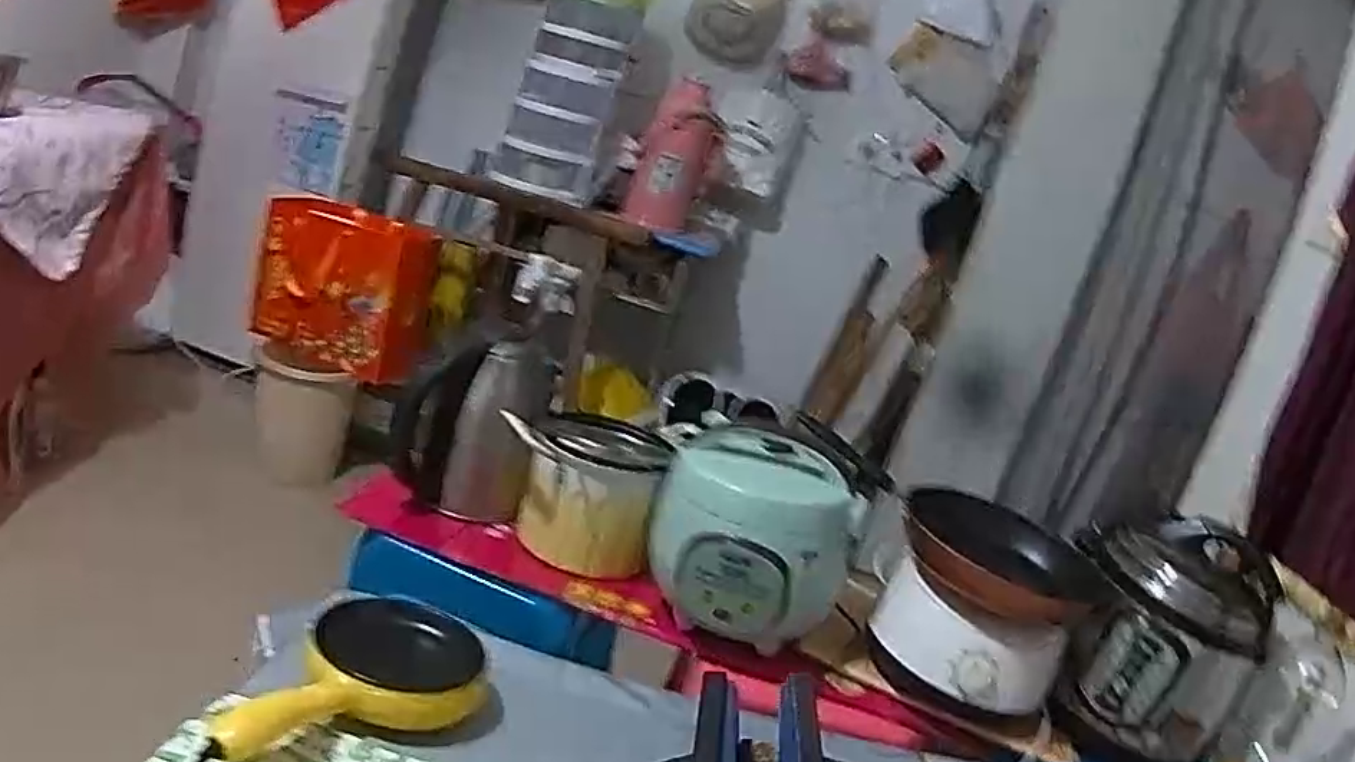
Operator: Is the mint-green rice cooker under 0.1 meters across? Answer yes or no.
Robot: no
Operator: answer left or right: which way must the yellow pan @ <389, 663> move to be horizontally centred in the image?
Robot: right
Operator: Find the yellow pan @ <389, 663> in the image. Is the mint-green rice cooker to the right or left of it?
Robot: right
Operator: in the picture, is the mint-green rice cooker down or up relative to the yellow pan @ <389, 663>?
Robot: up
